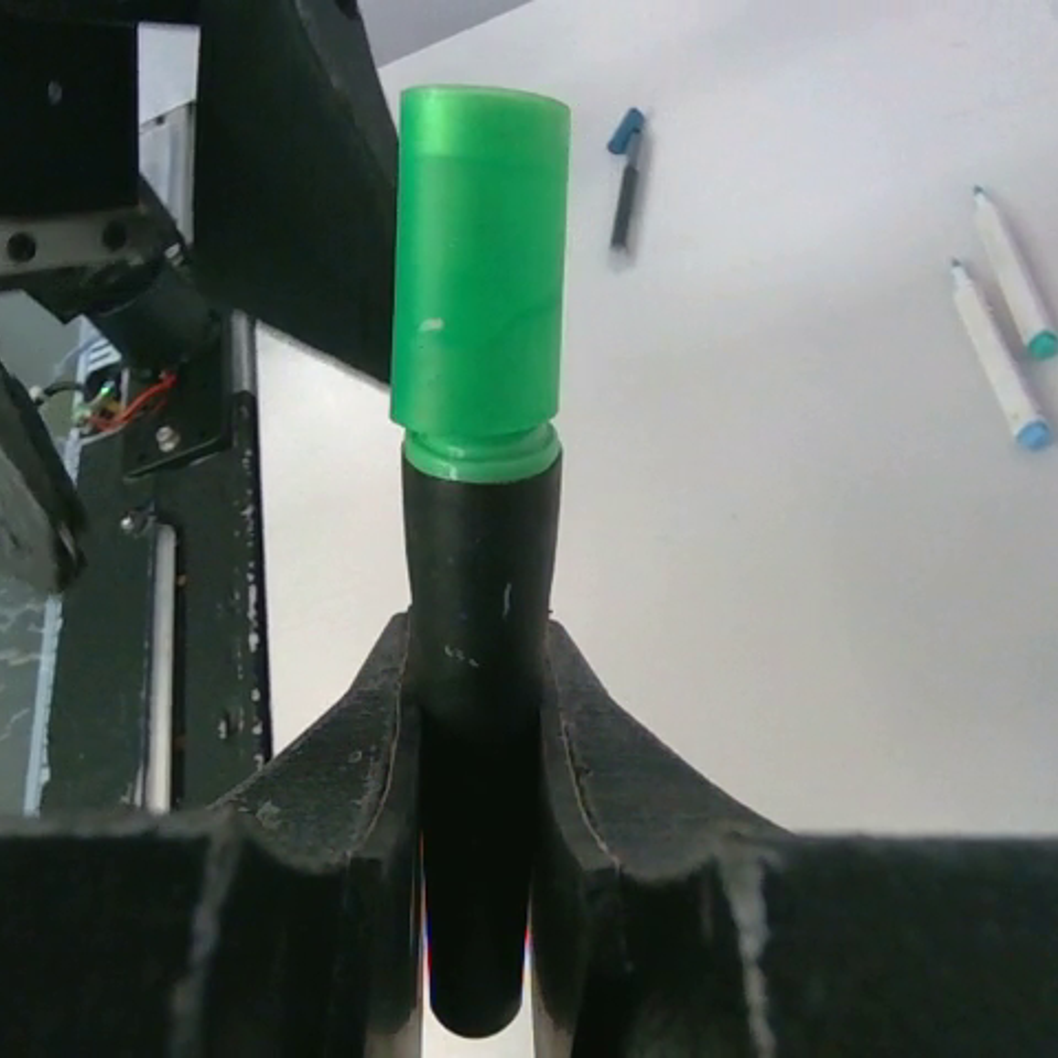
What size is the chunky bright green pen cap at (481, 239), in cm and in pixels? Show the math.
Actual span ≈ 3.4 cm
Opposite edges: (473, 481), (486, 89)
Apparent span = sqrt((486 - 473)^2 + (481 - 89)^2) = 392 px
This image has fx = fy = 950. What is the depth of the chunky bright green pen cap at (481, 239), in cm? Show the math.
Depth = focal length * actual span / apparent span = 950 * 3.4 / 392 = 8.2 cm
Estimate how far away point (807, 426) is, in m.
0.43
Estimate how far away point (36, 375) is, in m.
0.65
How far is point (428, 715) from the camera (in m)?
0.10
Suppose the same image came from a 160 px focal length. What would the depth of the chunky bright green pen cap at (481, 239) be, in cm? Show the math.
Depth = focal length * actual span / apparent span = 160 * 3.4 / 392 = 1.4 cm
